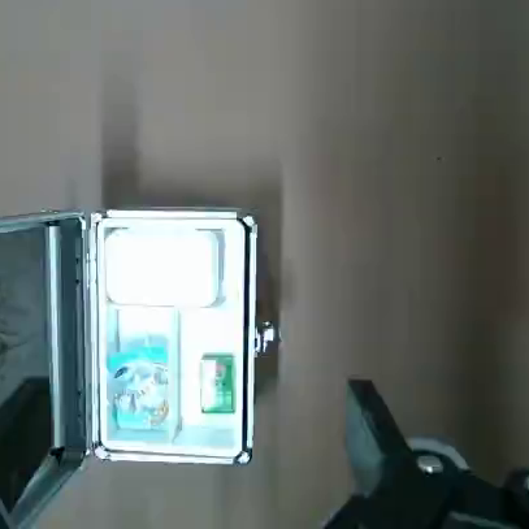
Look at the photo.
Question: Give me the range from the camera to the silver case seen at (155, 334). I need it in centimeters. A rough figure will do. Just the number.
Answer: 53

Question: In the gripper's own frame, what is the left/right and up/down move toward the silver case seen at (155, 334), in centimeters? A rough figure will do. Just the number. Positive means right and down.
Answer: (-7, 11)

